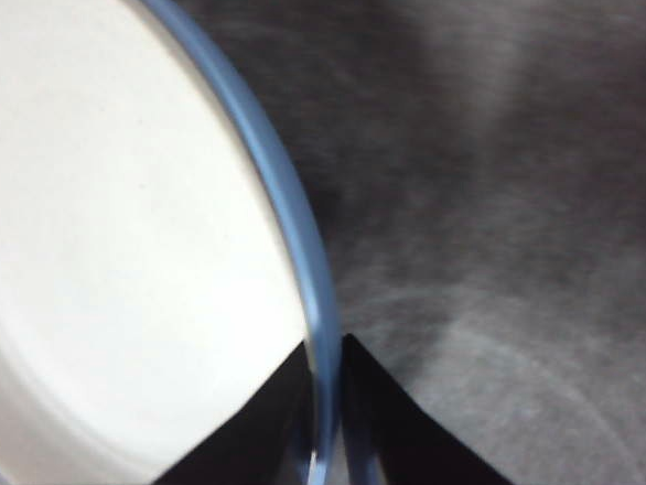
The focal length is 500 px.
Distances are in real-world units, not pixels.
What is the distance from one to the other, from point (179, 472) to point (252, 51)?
0.368 feet

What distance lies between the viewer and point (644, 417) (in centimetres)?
12.0

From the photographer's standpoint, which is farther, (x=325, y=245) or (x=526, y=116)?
(x=325, y=245)

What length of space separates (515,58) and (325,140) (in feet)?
0.17

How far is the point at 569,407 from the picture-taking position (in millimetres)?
128

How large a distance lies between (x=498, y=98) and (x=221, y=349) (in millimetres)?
109

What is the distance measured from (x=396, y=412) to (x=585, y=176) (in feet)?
0.23

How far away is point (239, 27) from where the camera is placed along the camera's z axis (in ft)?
0.47

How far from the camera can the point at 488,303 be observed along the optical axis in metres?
0.13

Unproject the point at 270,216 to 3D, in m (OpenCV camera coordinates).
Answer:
(-0.011, -0.005, 0.103)

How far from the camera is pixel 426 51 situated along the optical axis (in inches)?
4.69

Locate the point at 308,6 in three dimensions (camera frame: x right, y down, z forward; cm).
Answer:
(-0.4, -6.2, 13.0)

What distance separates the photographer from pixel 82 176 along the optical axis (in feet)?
0.53

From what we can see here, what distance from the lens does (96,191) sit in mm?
161

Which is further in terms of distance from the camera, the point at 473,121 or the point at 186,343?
the point at 186,343

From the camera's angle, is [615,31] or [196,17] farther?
[196,17]

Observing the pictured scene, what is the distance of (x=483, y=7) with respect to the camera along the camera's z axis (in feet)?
0.36
